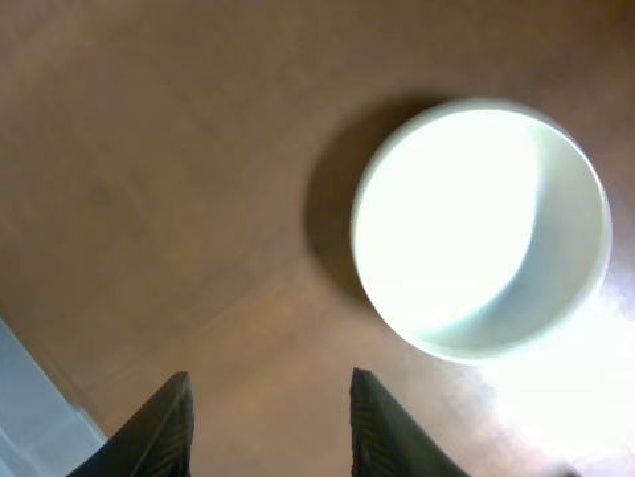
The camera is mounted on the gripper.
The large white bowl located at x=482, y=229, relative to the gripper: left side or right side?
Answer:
right
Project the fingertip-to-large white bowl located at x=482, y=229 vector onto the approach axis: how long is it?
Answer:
about 28.0 cm
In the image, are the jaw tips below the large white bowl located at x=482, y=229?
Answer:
yes
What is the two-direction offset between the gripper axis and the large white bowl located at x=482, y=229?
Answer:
right 19.5 cm, down 8.2 cm
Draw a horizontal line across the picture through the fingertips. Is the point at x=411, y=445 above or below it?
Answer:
below
